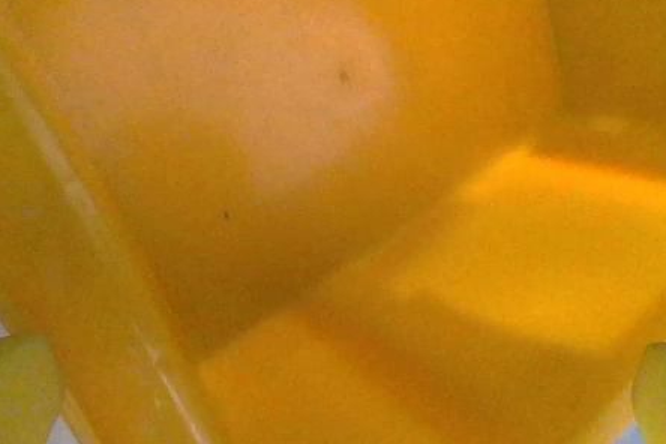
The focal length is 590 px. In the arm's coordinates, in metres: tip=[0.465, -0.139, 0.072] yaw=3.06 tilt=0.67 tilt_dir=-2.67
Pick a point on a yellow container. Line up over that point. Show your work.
Yellow container: at (350, 186)
Where the gripper would land: (218, 276)
Gap right in the picture ~ 0.037 m
Gap up in the picture ~ 0.018 m
Picture right, in the arm's axes = (cos(yaw), sin(yaw)) = (cos(3.06), sin(3.06)) = (-0.997, 0.082)
Picture up, in the arm's axes = (-sin(yaw), cos(yaw)) = (-0.082, -0.997)
Move = gap right * picture right + gap up * picture up = 0.037 * (-0.997, 0.082) + 0.018 * (-0.082, -0.997) = (-0.038, -0.015) m
Target = tip + move = (0.465, -0.139) + (-0.038, -0.015) = (0.427, -0.154) m
Length of the move = sqrt((-0.038)**2 + (-0.015)**2) = 0.041 m
Lined up to begin with (within 0.02 m)? 0.041 >= 0.02, so no
